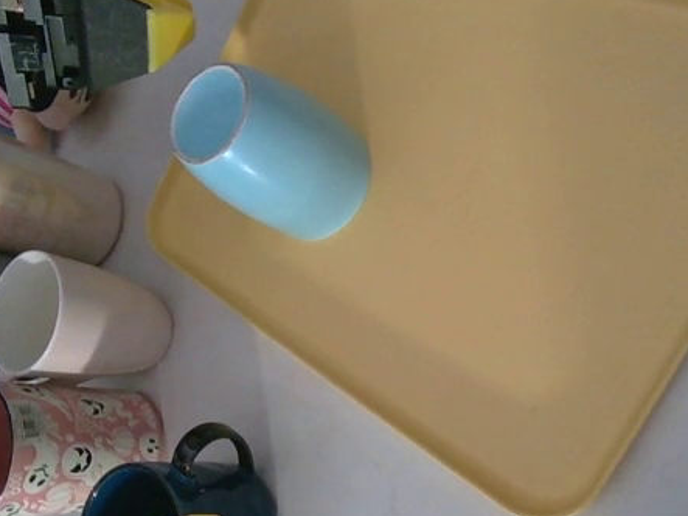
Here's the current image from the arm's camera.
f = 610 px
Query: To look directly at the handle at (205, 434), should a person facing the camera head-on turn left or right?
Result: right
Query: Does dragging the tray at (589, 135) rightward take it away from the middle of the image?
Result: yes
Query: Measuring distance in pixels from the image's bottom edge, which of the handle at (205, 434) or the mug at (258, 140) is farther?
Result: the mug
